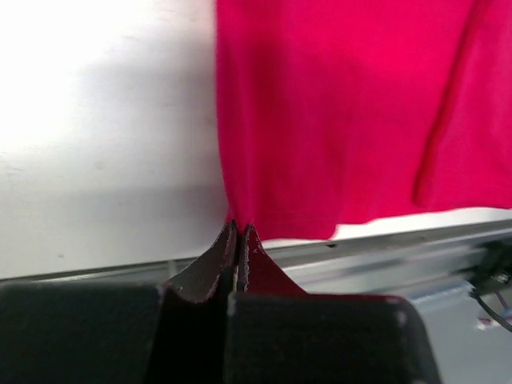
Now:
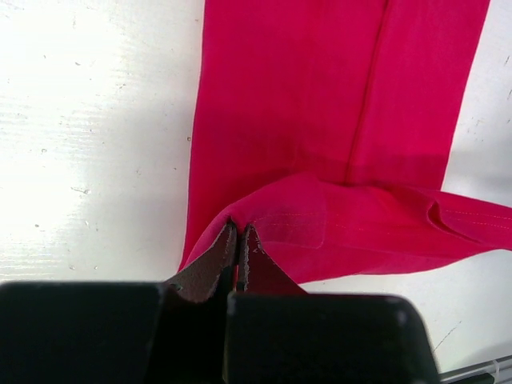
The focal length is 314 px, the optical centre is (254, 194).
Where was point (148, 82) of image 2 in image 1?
out of view
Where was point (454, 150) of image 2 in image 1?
out of view
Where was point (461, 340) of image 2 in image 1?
out of view
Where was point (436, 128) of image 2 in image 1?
out of view
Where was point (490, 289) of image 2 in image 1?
out of view
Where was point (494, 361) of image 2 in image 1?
out of view
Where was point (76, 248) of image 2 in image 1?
out of view
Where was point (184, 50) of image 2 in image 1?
out of view
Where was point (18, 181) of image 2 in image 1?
out of view
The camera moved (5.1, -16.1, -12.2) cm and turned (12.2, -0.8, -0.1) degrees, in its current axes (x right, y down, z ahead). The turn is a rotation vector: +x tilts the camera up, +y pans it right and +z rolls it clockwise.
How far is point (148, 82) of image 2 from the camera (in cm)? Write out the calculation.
Same point in image 1: out of view, so can't triangulate
Depth ≈ 19.8 cm
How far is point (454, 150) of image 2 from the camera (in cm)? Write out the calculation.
Same point in image 1: out of view, so can't triangulate
Depth ≈ 32.1 cm
